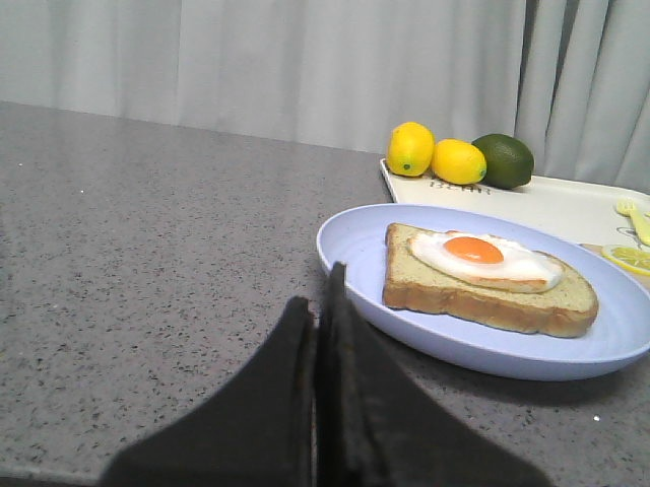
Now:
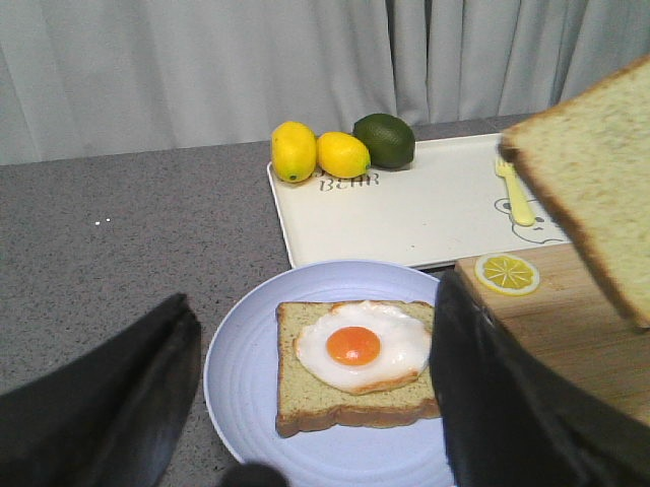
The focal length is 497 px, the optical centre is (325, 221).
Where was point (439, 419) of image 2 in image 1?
[563, 340]
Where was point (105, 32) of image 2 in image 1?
[268, 21]
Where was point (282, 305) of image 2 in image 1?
[394, 224]
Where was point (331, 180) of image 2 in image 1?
[441, 183]
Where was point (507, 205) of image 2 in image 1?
[631, 232]
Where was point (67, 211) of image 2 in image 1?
[194, 152]
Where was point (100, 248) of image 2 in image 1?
[219, 175]
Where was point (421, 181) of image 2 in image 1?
[536, 201]
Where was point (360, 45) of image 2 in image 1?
[489, 79]
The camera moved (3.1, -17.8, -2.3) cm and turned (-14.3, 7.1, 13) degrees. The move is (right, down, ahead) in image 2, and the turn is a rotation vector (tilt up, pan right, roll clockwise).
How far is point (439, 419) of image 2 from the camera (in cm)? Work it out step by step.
Same point in image 1: (563, 340)
Lens distortion: small
Without the rotation = (563, 340) rotated by (14.3, -7.1, -13) degrees = (494, 166)
Shift in y = 166 - 419 = -253 px
Pixels from centre = 166 - 221 = -55 px
Depth = (focal length * move down - pixels from centre * move ahead) / shift = (497 * (-17.8) - (-55) * (-2.3)) / (-253) = (-8846.6 - 126.5) / (-253) = -8973.1 / (-253) = 35.5 cm
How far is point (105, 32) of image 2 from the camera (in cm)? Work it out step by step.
Same point in image 1: (268, 21)
Lens distortion: small
Without the rotation = (268, 21) rotated by (14.3, -7.1, -13) degrees = (124, -121)
Shift in y = -121 - 32 = -153 px
Pixels from centre = -121 - 221 = -342 px
Depth = (focal length * move down - pixels from centre * move ahead) / shift = (497 * (-17.8) - (-342) * (-2.3)) / (-153) = (-8846.6 - 786.6) / (-153) = -9633.2 / (-153) = 63.0 cm
